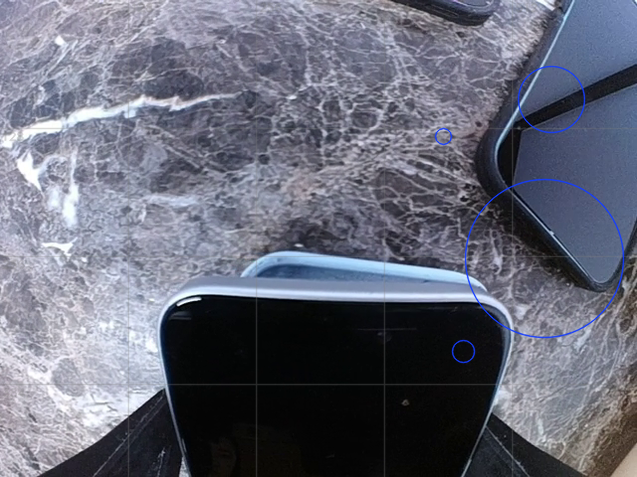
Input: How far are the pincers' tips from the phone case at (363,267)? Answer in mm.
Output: From the end effector fingertips to the phone case at (363,267) it is 47 mm.
